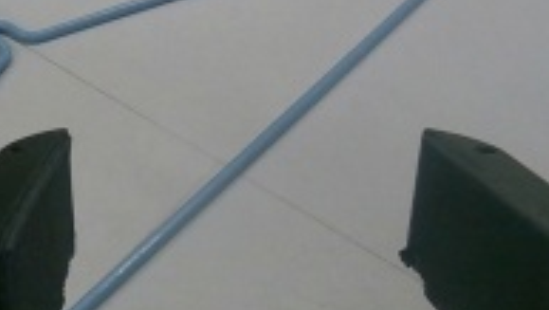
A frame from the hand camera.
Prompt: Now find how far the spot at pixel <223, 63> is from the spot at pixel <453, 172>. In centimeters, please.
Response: 14.7

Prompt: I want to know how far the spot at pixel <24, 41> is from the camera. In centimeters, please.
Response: 23.0

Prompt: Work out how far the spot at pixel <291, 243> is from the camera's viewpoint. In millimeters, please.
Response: 183

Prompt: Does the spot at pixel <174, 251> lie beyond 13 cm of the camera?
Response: Yes.

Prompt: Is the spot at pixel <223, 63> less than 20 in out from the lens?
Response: Yes.

